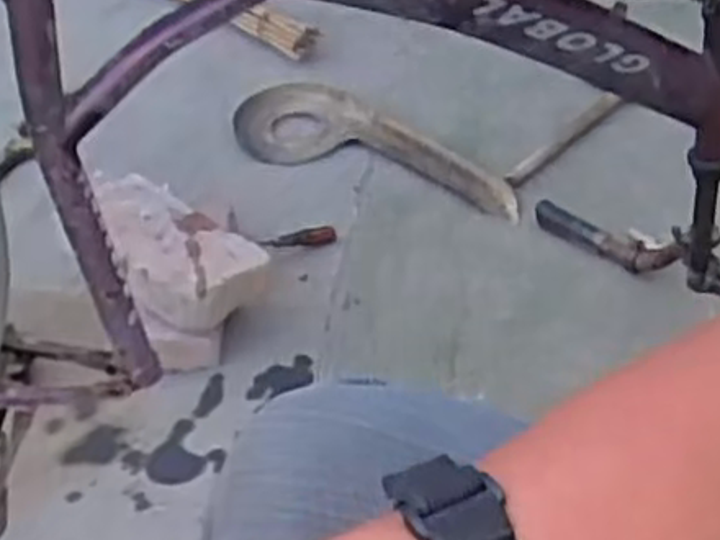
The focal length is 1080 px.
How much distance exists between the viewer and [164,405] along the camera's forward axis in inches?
46.99

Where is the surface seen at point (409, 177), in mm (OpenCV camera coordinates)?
(66, -121, 1418)

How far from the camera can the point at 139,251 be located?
47.09 inches

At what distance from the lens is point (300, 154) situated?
1498mm

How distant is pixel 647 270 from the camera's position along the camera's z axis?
1189 millimetres

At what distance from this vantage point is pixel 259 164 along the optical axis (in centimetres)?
146.6

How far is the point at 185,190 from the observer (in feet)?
4.56

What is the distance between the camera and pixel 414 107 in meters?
1.53

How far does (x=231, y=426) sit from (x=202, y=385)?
0.05 metres

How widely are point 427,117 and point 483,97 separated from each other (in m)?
0.08

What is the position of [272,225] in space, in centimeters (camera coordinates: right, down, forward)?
(-10.1, -5.5, 133.1)

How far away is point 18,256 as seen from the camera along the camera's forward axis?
1.54 meters

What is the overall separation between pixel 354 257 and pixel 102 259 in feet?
1.58

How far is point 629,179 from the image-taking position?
1.34 meters

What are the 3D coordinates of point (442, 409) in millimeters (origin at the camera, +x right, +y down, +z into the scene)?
(37, 61, 476)

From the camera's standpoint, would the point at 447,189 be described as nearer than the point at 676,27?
No

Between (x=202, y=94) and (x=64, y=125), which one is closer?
(x=64, y=125)

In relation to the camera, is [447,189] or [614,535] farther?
[447,189]

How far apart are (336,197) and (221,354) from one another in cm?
28.3

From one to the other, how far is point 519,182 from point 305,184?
275mm

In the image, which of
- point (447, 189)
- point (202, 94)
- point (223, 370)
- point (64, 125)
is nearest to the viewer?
point (64, 125)

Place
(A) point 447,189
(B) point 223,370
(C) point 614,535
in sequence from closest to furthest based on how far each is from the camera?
(C) point 614,535 → (B) point 223,370 → (A) point 447,189

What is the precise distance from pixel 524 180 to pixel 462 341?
0.970 ft
